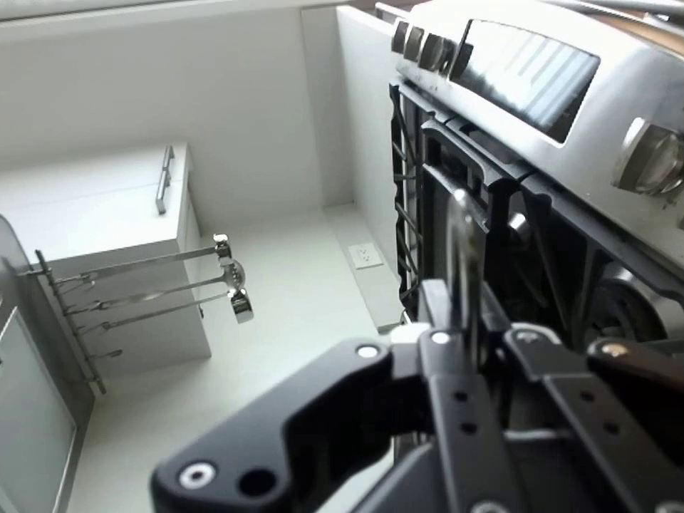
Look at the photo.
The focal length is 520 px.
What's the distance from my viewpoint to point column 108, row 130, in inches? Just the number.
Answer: 62.1
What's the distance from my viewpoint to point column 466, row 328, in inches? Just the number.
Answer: 5.4
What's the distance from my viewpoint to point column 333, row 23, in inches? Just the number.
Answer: 61.4
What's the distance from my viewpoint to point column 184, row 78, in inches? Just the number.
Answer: 61.1
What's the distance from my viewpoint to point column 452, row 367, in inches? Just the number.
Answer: 4.4
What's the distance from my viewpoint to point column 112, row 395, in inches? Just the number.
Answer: 46.4
